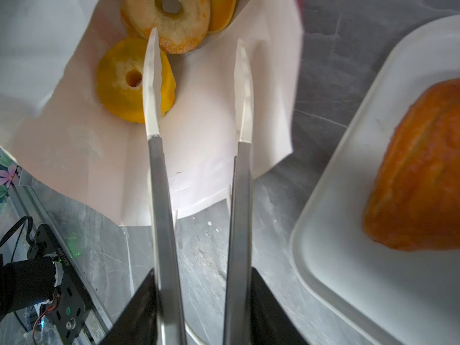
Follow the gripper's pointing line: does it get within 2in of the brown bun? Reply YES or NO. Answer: NO
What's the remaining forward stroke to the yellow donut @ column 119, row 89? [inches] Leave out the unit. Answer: 5.0
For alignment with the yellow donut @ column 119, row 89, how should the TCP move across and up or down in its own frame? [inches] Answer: left 2.9; up 2.6
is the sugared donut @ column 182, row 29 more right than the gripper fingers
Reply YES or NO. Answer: NO
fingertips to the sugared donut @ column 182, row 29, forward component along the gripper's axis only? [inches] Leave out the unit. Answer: 5.6
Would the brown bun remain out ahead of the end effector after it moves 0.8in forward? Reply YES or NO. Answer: YES
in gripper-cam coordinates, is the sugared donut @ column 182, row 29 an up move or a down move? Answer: up
